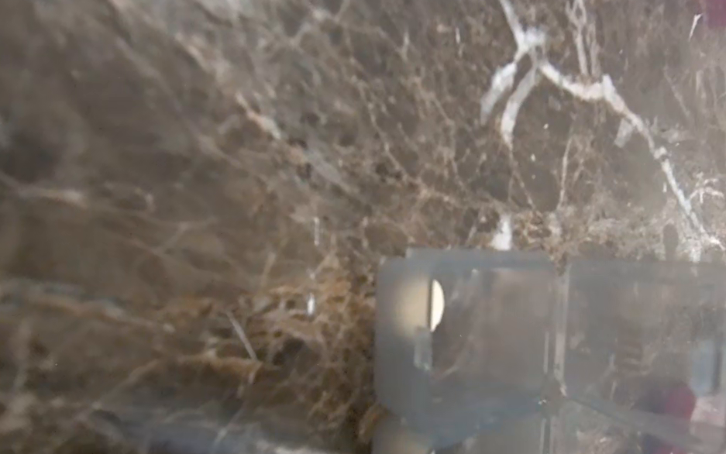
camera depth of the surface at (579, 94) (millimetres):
152
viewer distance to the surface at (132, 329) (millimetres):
76
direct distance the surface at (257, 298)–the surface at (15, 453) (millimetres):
36
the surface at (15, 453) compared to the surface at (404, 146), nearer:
surface at (15, 453)
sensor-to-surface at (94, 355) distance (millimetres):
73
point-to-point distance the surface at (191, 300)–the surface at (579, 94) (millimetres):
123
